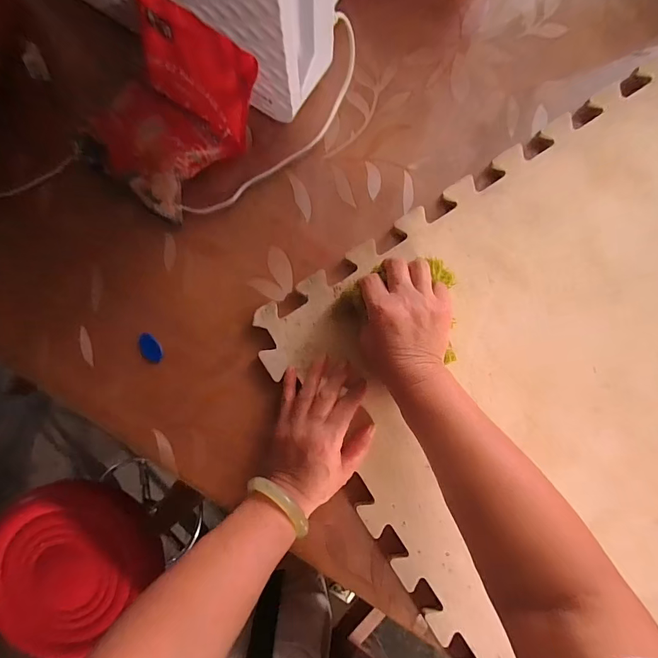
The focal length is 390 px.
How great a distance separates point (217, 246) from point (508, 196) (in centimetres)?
32.0

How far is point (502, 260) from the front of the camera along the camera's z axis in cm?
42.7

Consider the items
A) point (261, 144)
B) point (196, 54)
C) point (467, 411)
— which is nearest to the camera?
point (467, 411)

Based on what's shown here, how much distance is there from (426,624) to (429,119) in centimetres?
54.4

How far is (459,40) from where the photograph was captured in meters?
0.48

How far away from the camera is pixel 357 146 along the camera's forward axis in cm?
45.9

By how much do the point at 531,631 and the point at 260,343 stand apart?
1.070 ft

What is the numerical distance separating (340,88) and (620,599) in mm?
509

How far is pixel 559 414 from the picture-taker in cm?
41.0

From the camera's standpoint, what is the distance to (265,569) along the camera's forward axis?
0.31 metres

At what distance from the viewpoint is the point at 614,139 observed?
453 millimetres

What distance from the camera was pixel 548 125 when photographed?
1.502 feet

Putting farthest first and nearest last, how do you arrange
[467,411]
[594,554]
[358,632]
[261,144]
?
[358,632]
[261,144]
[467,411]
[594,554]

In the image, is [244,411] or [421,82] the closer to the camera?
[244,411]

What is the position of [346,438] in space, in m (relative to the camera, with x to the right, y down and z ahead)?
(0.017, 0.113, 0.387)

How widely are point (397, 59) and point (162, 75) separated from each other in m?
0.26

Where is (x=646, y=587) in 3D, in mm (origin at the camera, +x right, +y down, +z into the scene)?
(316, 258, 375)

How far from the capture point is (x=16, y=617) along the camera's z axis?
601mm

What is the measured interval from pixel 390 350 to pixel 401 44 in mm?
365

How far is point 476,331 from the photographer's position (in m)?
0.42

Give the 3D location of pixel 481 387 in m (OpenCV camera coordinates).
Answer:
(0.159, 0.064, 0.411)

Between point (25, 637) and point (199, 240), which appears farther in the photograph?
point (25, 637)
